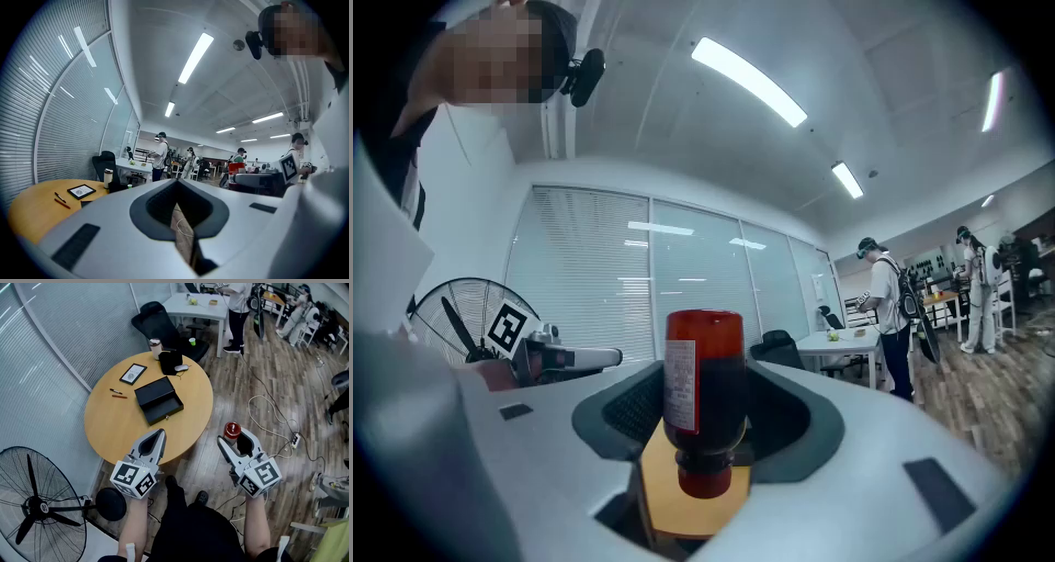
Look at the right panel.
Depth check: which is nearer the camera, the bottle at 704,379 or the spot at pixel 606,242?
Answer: The bottle at 704,379, I think.
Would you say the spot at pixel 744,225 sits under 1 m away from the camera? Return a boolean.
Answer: False
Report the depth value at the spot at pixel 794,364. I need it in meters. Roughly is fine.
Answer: 1.37 m.
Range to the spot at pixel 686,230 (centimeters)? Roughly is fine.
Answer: It's 156 cm away.
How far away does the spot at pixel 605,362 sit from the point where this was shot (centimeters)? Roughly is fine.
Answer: Roughly 19 cm.
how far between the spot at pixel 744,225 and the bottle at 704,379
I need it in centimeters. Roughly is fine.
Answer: Just about 214 cm.
